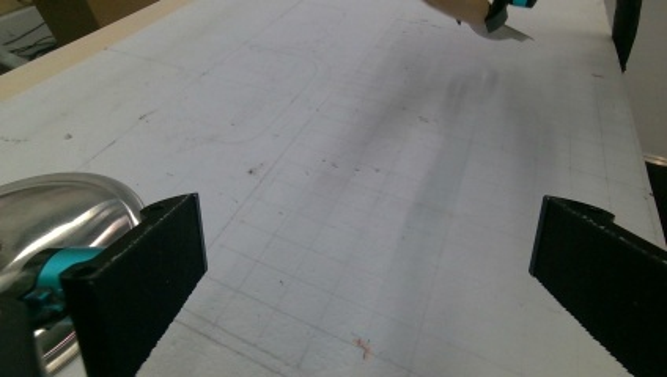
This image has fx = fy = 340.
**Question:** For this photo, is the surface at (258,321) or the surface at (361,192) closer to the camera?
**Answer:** The surface at (258,321)

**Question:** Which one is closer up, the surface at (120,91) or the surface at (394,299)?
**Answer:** The surface at (394,299)

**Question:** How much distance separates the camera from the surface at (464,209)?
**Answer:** Approximately 221 mm

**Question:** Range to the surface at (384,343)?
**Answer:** Approximately 165 mm

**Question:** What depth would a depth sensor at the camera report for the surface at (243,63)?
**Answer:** Approximately 343 mm

